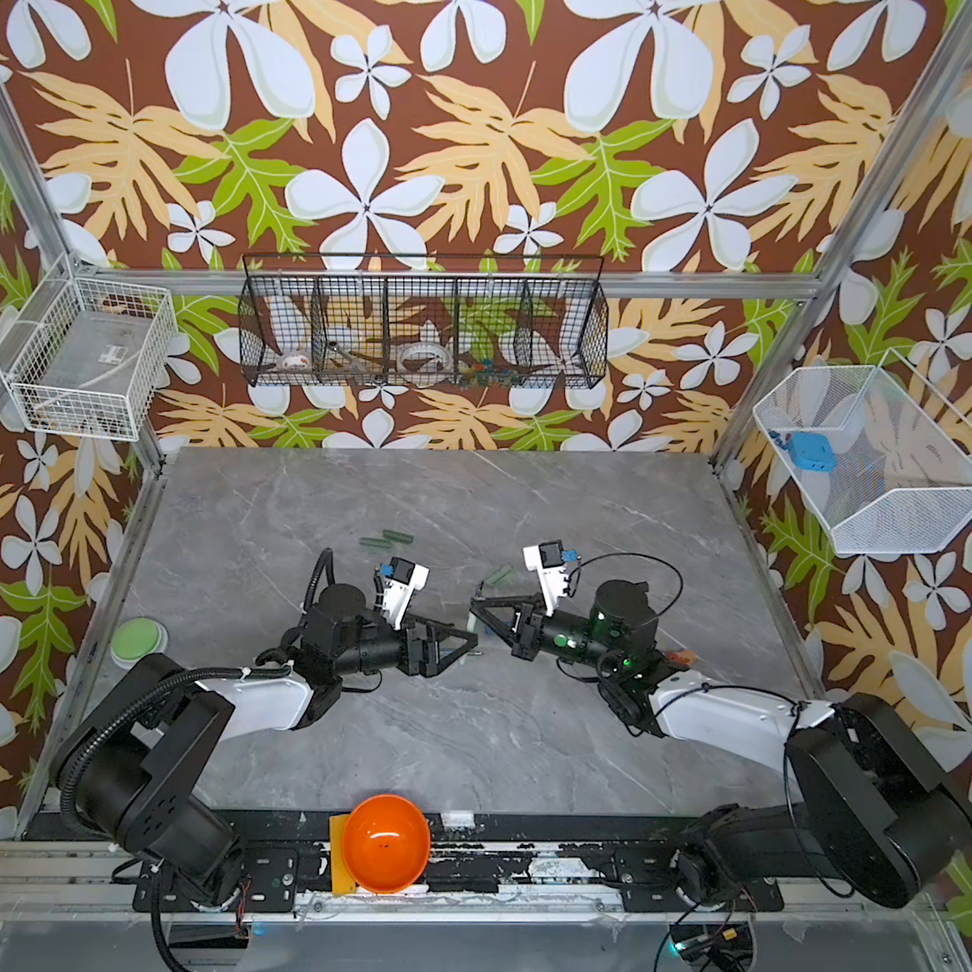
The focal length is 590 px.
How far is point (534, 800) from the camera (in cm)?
82.1
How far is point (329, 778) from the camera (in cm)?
83.8
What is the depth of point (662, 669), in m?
0.68
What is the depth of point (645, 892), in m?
0.74
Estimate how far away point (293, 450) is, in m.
1.25
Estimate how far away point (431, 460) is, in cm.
123.6
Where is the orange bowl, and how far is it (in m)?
(387, 843), 0.777 m
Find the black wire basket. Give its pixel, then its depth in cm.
(321, 325), 98.7 cm
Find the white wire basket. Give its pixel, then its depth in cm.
(87, 357), 87.1 cm
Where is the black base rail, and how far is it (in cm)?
(613, 860), 76.7 cm
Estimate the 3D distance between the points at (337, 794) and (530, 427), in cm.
77.0
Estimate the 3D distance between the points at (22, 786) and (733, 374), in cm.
135.9
